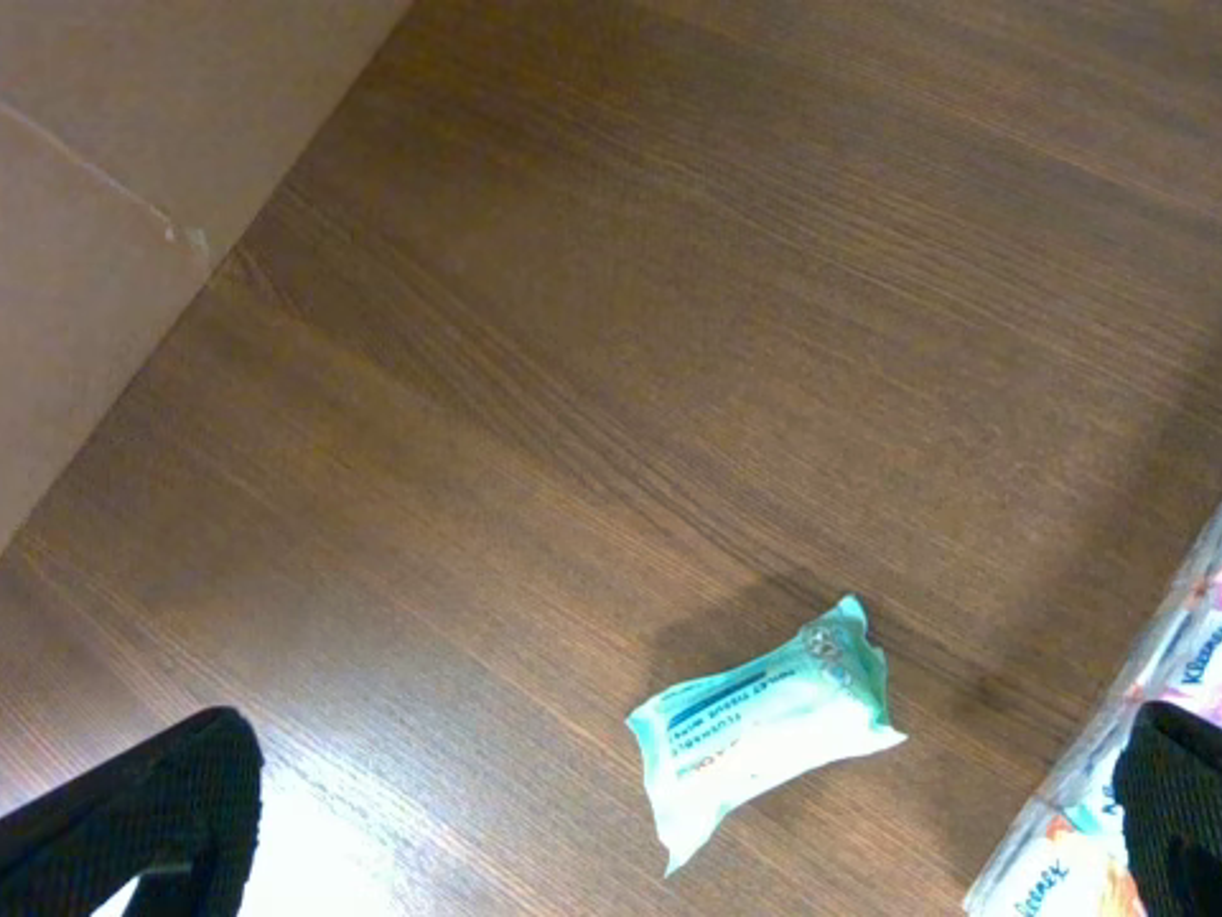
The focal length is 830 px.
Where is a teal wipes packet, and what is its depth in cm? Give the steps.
Pixel: (747, 727)
Opposite edges: (648, 793), (884, 657)
Size in pixels = √((884 − 648)² + (793 − 657)²) = 272 px
True size ≈ 11.5 cm
Distance from the camera = focal length × true size ÷ size in pixels = 830 × 11.5 ÷ 272 = 35.1 cm
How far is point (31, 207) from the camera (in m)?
0.418
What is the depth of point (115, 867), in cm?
6.5
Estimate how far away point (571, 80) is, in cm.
50.9
